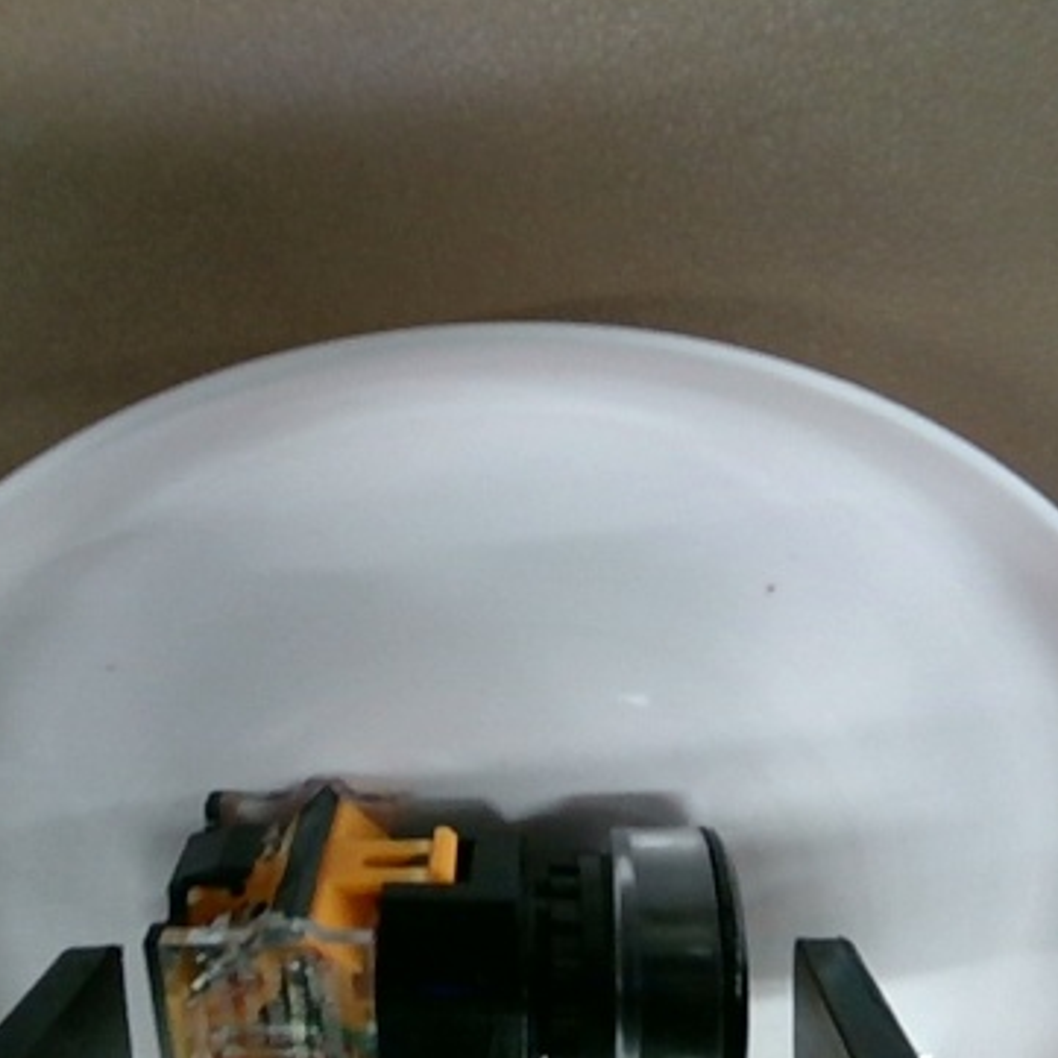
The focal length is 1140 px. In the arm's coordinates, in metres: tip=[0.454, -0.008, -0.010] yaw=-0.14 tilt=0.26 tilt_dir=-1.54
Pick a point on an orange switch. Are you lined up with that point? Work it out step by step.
Orange switch: pixel (441, 977)
Spot straight below the gripper: (459, 962)
Error right in the picture ≈ -0.002 m
Error up in the picture ≈ 0.025 m
Picture right, in the arm's axes = (cos(yaw), sin(yaw)) = (cos(-0.14), sin(-0.14)) = (0.990, -0.140)
Picture up, in the arm's axes = (-sin(yaw), cos(yaw)) = (0.140, 0.990)
Move = error right * picture right + error up * picture up = -0.002 * (0.990, -0.140) + 0.025 * (0.140, 0.990) = (0.002, 0.025) m
New position = tip + move = (0.454, -0.008) + (0.002, 0.025) = (0.456, 0.017) m
Distance to move = sqrt(0.002^2 + 0.025^2) = 0.025 m
Lined up (within 0.02 m)? 0.025 >= 0.02, so no
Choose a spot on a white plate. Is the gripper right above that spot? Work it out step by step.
White plate: pixel (529, 578)
Spot straight below the gripper: (459, 962)
Error right in the picture ≈ 0.010 m
Error up in the picture ≈ 0.062 m
Picture right, in the arm's axes = (cos(yaw), sin(yaw)) = (cos(-0.14), sin(-0.14)) = (0.990, -0.140)
Picture up, in the arm's axes = (-sin(yaw), cos(yaw)) = (0.140, 0.990)
Move = error right * picture right + error up * picture up = 0.010 * (0.990, -0.140) + 0.062 * (0.140, 0.990) = (0.019, 0.060) m
New position = tip + move = (0.454, -0.008) + (0.019, 0.060) = (0.473, 0.052) m
Distance to move = sqrt(0.019^2 + 0.060^2) = 0.063 m
Lined up (within 0.02 m)? 0.063 >= 0.02, so no
